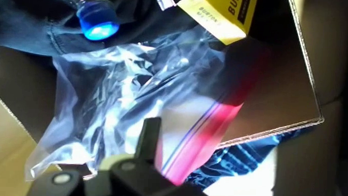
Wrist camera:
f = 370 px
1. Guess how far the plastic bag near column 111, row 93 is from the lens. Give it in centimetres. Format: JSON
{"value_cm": 39.7}
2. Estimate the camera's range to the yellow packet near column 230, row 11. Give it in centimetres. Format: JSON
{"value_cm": 36.8}
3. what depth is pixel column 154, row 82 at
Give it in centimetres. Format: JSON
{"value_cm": 40.3}
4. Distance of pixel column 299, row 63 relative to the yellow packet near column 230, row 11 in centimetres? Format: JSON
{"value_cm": 11.0}
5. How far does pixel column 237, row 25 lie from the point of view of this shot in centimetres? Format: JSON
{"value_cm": 37.6}
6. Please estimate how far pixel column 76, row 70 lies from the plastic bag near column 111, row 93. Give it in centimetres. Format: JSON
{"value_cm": 4.3}
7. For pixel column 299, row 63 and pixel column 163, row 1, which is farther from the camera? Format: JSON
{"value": "pixel column 299, row 63"}
